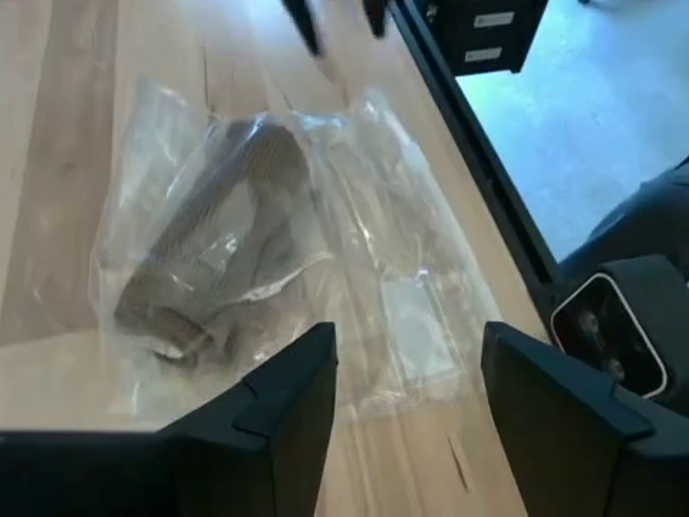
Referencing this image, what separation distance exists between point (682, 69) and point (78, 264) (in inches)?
82.63

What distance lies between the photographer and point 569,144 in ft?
4.698

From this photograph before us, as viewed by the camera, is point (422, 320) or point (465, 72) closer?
point (422, 320)

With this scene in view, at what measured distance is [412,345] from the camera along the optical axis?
19.5 centimetres

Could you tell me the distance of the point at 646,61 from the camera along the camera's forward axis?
1687 millimetres

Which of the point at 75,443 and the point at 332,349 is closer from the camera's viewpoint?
the point at 75,443

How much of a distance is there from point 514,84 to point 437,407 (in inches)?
65.18

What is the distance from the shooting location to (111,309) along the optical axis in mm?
202

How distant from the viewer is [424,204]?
236 millimetres

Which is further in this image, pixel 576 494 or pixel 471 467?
pixel 471 467

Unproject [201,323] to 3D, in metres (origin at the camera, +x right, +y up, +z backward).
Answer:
(-0.060, -0.028, -0.197)

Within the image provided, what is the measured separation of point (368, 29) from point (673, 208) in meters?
0.467

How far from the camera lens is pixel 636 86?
159.9cm

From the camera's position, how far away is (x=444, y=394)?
18.4 centimetres

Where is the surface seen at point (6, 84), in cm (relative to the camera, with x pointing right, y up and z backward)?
(-20.4, 10.5, -28.3)

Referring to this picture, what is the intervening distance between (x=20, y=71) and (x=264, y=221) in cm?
20.9

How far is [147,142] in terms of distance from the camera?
0.257 meters
